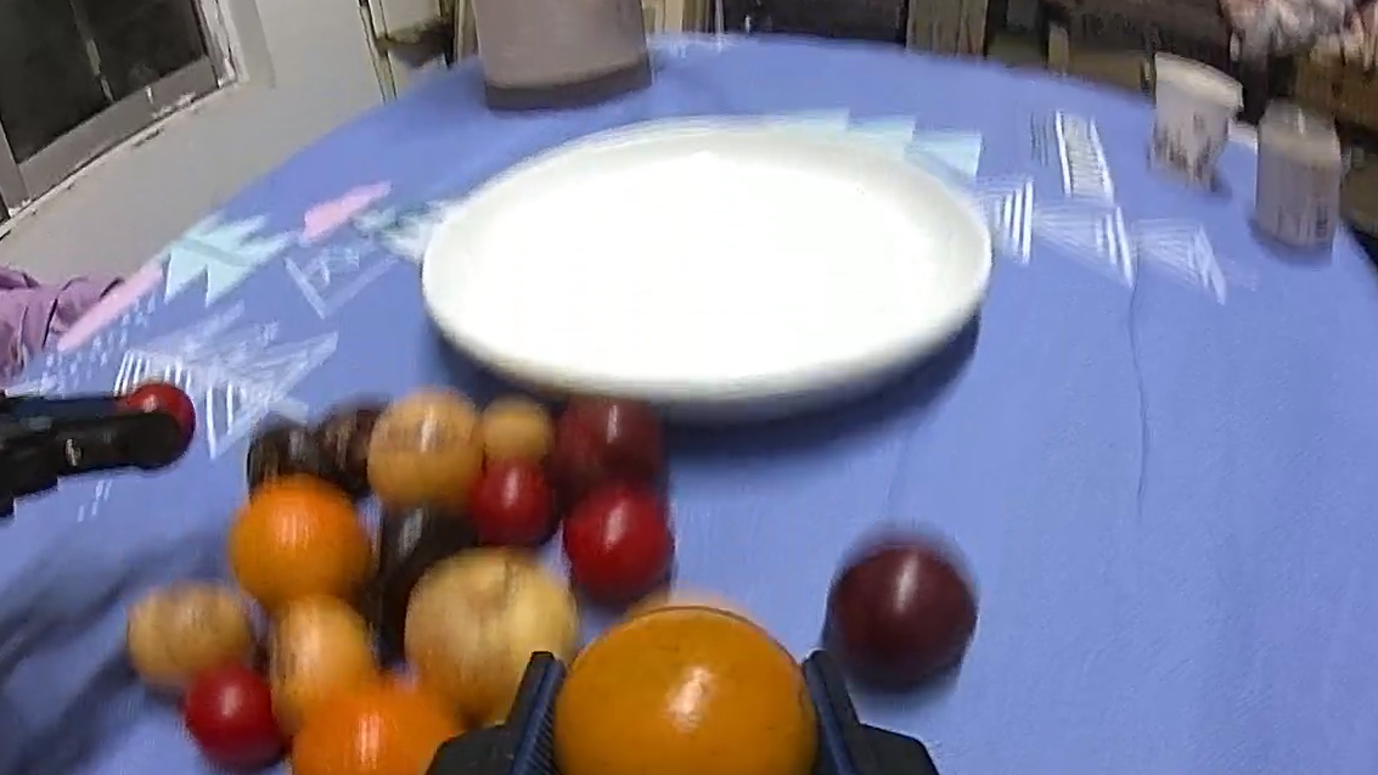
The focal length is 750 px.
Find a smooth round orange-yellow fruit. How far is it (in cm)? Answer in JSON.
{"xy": [686, 734], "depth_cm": 9.2}
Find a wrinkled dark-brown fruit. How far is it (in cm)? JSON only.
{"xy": [416, 537], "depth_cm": 20.0}
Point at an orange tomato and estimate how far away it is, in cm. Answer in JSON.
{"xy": [369, 740], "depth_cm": 15.1}
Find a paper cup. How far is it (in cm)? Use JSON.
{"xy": [1199, 102], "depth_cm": 38.5}
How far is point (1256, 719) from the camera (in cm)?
16.7
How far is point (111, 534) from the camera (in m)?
0.261
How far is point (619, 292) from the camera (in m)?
0.337
